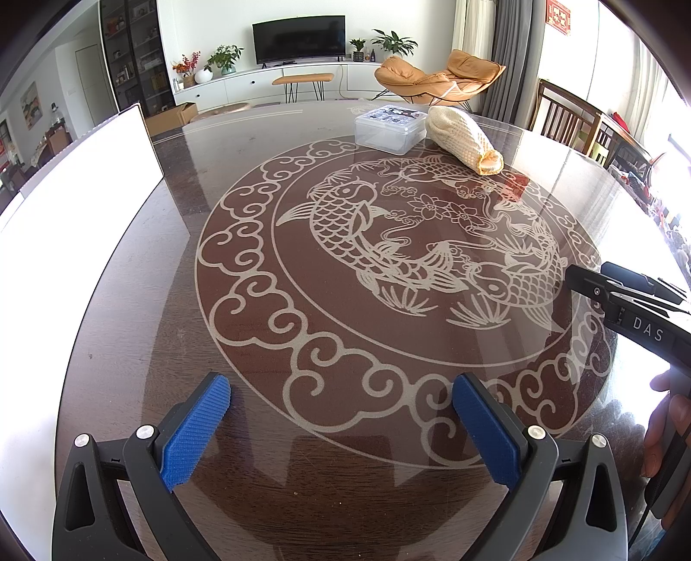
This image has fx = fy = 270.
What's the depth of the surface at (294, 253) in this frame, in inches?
6.3 in.
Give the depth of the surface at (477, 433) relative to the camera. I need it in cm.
8.1 cm.
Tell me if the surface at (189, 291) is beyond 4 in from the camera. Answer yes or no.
Yes.
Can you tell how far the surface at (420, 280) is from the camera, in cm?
14.8 cm.
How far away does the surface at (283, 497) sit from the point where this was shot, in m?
0.086 m.
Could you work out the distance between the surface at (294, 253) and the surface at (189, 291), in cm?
7.0 cm.
